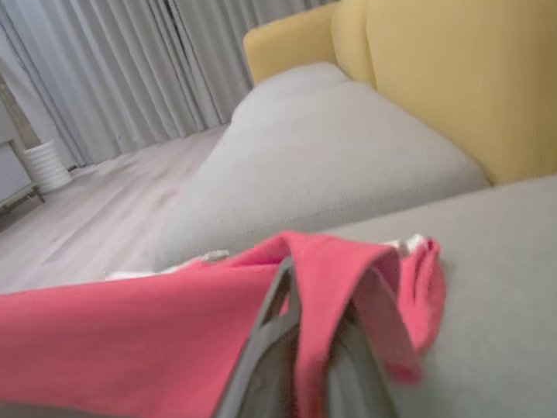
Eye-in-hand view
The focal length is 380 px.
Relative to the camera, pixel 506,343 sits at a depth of 0.2 meters.
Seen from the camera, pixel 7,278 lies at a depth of 1.7 meters.
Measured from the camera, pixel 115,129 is 3.7 meters away.
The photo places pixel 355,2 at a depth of 1.5 meters.
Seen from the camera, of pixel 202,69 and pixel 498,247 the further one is pixel 202,69.
